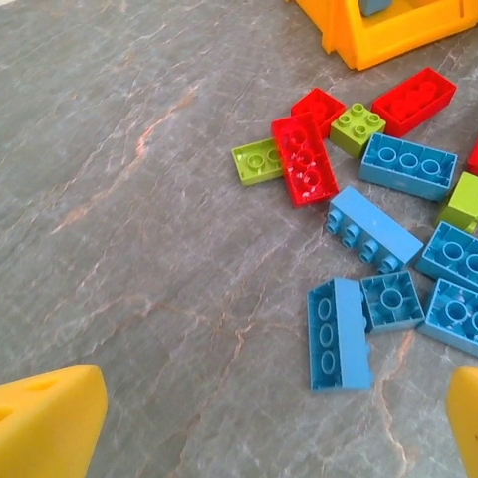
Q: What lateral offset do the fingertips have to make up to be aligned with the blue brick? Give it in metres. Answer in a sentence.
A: Relative to the jaws, the side-to-side position of the blue brick is 0.036 m right.
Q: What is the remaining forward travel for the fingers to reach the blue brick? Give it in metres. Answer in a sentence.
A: Counting only the direction the gripper points, the blue brick is ahead of the jaw tips by 0.113 m.
